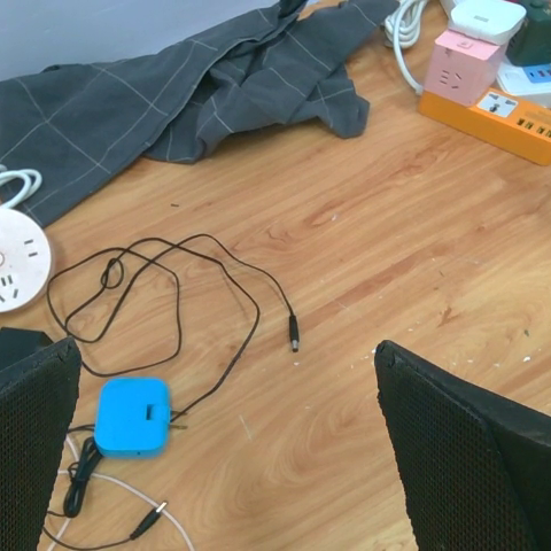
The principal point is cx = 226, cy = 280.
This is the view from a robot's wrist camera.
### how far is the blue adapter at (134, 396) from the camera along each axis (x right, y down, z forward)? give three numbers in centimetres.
(-7.6, 9.5, 40.7)

